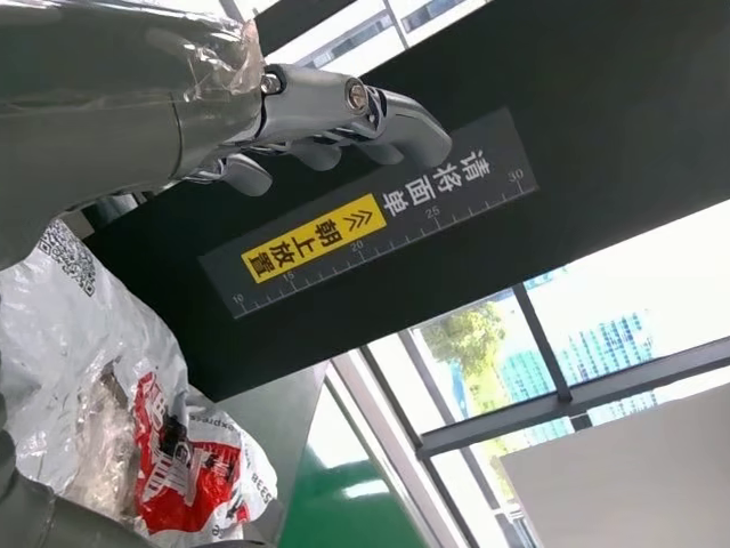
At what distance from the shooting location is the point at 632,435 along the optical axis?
1798mm

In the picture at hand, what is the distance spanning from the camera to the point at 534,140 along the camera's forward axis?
0.880 feet

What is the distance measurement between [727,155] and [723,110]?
0.075 feet

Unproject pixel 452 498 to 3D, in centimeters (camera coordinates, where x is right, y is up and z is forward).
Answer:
(44.1, -114.5, 252.9)

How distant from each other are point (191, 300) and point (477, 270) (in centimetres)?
18.8

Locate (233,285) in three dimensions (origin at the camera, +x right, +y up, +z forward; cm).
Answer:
(-8.7, -0.8, 31.8)

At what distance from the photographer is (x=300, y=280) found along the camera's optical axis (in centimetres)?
31.2

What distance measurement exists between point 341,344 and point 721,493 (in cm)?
202.6

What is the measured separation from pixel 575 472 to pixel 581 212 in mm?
1862

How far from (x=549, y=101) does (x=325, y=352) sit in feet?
0.655

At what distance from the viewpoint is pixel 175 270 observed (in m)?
0.320

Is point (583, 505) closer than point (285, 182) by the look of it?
No

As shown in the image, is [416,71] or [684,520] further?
[684,520]

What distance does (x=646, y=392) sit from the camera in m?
2.020

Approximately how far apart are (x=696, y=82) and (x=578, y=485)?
1924 mm

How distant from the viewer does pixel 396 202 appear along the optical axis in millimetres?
287

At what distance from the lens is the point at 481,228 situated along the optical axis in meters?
0.288

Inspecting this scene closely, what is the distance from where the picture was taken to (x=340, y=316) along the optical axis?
1.051 feet

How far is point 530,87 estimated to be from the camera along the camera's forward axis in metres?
0.259

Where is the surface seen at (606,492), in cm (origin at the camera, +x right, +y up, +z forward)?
(87.2, -79.4, 183.5)

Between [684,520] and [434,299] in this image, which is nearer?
[434,299]
